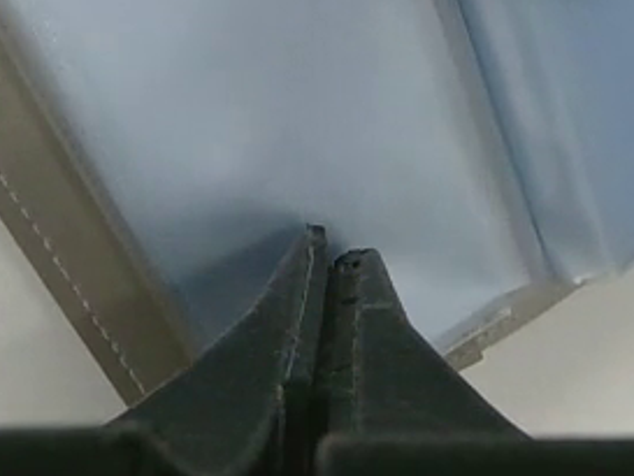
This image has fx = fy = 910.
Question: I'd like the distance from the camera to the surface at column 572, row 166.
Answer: Approximately 15.9 centimeters.

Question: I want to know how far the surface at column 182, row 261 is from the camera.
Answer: The depth is 14.6 centimeters.

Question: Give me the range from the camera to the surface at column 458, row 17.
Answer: The surface at column 458, row 17 sits about 14.7 centimeters away.

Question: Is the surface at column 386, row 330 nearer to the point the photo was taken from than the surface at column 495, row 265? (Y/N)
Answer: Y.

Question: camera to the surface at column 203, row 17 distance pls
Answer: That's 13.4 centimeters.

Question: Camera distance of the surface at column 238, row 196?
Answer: The camera is 14.5 centimeters from the surface at column 238, row 196.

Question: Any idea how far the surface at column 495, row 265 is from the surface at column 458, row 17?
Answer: It's about 4.6 centimeters.

